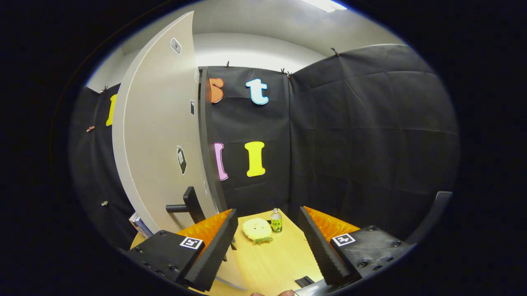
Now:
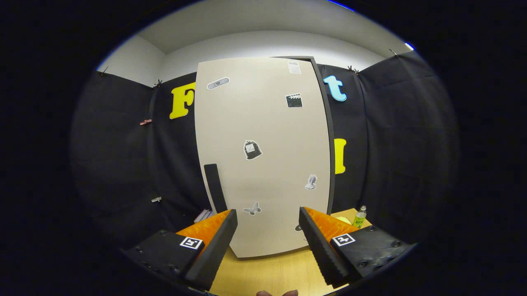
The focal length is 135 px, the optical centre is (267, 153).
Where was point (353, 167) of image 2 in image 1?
[275, 169]
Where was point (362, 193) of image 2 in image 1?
[290, 193]
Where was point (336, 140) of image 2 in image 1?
[250, 143]
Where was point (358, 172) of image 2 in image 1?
[282, 173]
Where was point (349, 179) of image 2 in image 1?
[271, 181]
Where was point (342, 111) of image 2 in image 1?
[262, 114]
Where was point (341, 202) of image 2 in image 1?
[267, 203]
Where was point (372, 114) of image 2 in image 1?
[296, 116]
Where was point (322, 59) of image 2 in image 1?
[252, 62]
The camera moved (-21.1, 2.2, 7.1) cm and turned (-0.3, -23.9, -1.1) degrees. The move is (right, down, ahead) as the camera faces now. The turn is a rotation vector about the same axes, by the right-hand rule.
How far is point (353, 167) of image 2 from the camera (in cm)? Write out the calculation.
In image 1: (275, 169)
Lens distortion: too large to triangulate
Estimated depth ≈ 99.7 cm
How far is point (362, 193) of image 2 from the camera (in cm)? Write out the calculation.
In image 1: (290, 193)
Lens distortion: too large to triangulate
Estimated depth ≈ 103.6 cm
